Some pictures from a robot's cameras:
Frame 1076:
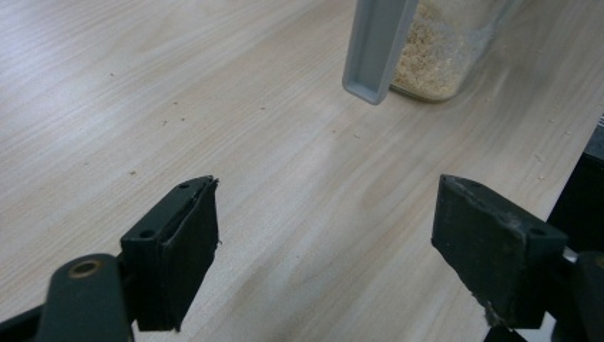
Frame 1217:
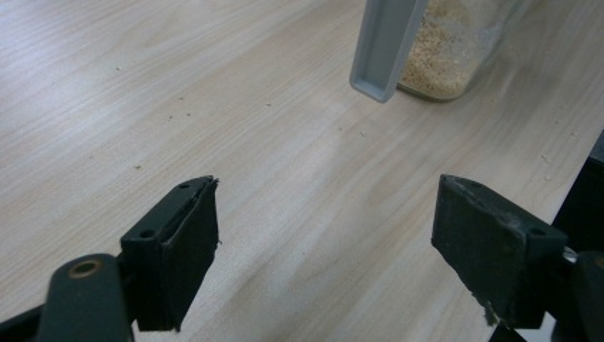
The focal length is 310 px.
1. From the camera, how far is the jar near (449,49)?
0.154 m
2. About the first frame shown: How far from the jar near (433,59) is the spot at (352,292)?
0.122 m
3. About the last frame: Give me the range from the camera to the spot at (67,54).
0.197 m
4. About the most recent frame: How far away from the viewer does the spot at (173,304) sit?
0.066 m
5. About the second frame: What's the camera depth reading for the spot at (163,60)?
0.196 m
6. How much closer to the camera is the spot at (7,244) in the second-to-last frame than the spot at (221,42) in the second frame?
0.073 m
